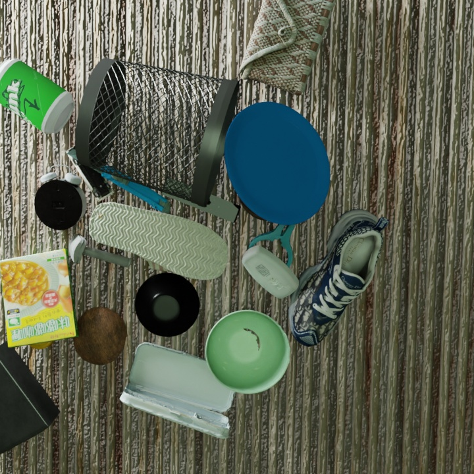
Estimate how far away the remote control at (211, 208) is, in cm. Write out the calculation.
Edge pixels: (166, 185), (238, 213)
Actual size across the view ≈ 14.5 cm
Size in pixels = √((238 − 166)² + (213 − 185)²) = 77 px
Focal length ≈ 600 px
Depth = focal length × actual size / size in pixels = 600 × 14.5 / 77 = 113.0 cm
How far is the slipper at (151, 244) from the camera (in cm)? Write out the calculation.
Edge pixels: (91, 214), (228, 262)
Actual size across the view ≈ 27.0 cm
Size in pixels = √((228 − 91)² + (262 − 214)²) = 145 px
Depth = focal length × actual size / size in pixels = 600 × 27.0 / 145 = 111.7 cm
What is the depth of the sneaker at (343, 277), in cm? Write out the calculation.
Edge pixels: (381, 218), (297, 341)
Actual size across the view ≈ 26.4 cm
Size in pixels = √((381 − 297)² + (341 − 218)²) = 149 px
Depth = focal length × actual size / size in pixels = 600 × 26.4 / 149 = 106.3 cm
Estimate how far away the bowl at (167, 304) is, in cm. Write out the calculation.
Edge pixels: (134, 303), (200, 303)
Actual size across the view ≈ 12.2 cm
Size in pixels = 200 − 134 = 66 px
Depth = focal length × actual size / size in pixels = 600 × 12.2 / 66 = 110.9 cm
